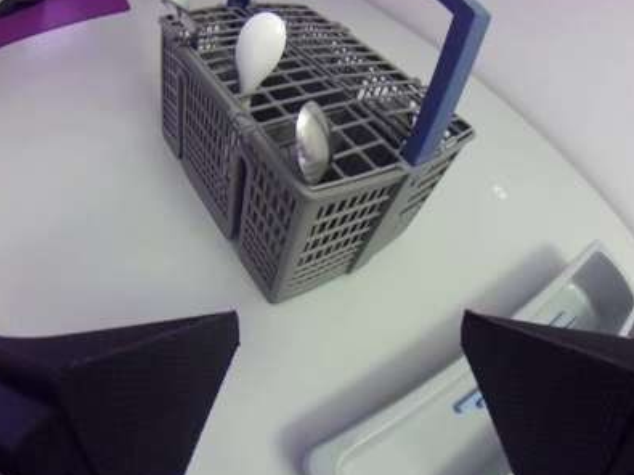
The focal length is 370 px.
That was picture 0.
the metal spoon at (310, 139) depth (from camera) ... 14 cm.
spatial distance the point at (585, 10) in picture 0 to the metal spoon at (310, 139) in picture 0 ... 61 cm.
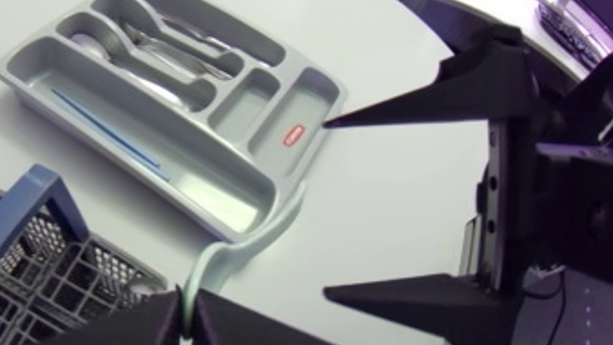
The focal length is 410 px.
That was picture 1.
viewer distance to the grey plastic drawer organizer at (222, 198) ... 43 cm.
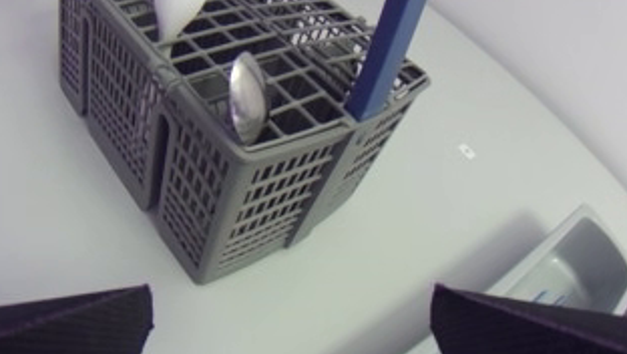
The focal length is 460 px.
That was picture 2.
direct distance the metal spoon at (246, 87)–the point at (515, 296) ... 29 cm.
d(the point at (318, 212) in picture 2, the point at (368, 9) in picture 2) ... 43 cm.
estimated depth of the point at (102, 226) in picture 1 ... 37 cm.
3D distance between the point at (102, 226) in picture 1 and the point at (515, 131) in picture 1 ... 36 cm.
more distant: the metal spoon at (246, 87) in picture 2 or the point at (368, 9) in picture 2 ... The point at (368, 9) in picture 2.
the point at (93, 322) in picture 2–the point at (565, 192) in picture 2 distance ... 53 cm.
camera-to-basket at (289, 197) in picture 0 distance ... 17 cm.
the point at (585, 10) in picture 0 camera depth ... 40 cm.
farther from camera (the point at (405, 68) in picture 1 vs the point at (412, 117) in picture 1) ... The point at (405, 68) in picture 1.
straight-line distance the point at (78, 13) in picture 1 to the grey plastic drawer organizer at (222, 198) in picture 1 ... 30 cm.
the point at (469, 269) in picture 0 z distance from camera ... 31 cm.
